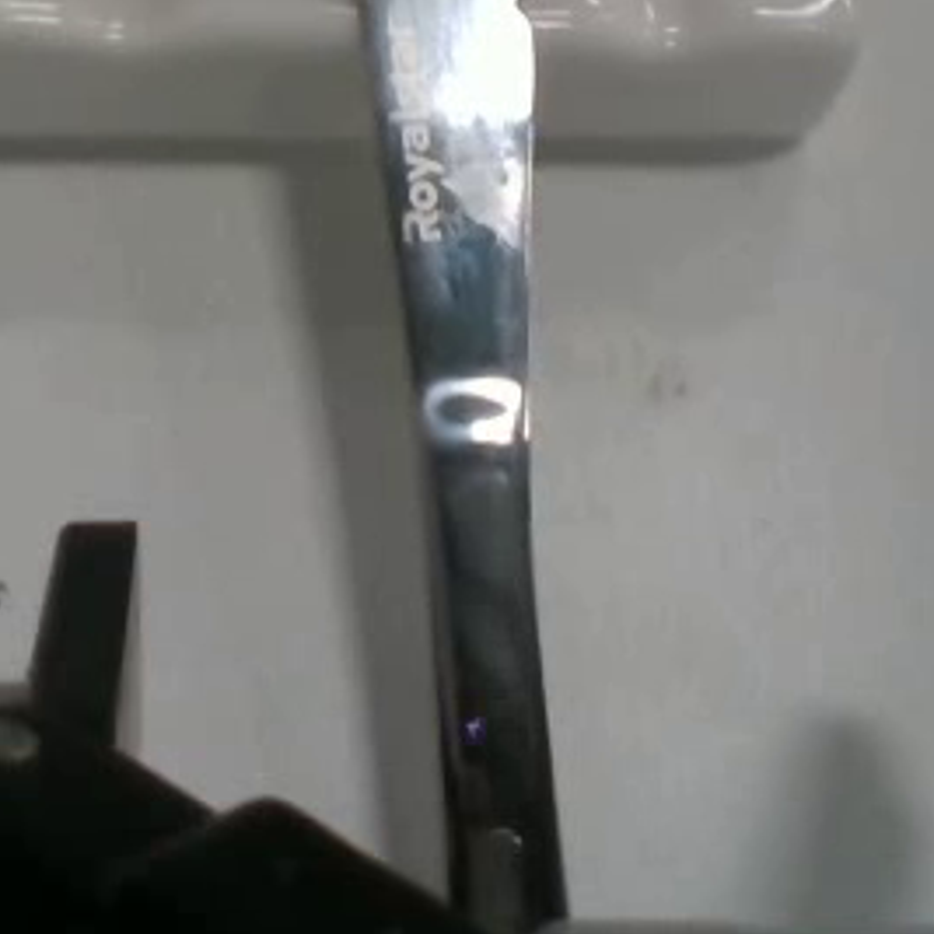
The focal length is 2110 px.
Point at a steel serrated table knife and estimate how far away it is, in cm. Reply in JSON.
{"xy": [442, 169], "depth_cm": 22.3}
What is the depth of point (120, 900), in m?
0.11
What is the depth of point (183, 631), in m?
0.21
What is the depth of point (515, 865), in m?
0.20
